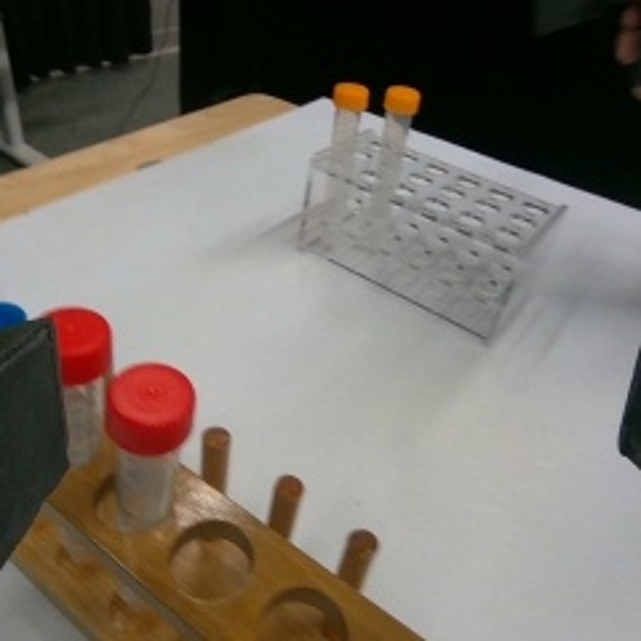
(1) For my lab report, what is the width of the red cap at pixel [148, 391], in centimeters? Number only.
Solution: 1.9
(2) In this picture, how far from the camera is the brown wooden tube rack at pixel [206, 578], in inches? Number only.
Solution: 6.3
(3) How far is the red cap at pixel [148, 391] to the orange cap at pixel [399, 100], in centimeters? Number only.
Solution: 29.3
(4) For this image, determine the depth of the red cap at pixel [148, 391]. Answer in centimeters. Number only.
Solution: 13.7
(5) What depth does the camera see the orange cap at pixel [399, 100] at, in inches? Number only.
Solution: 14.3
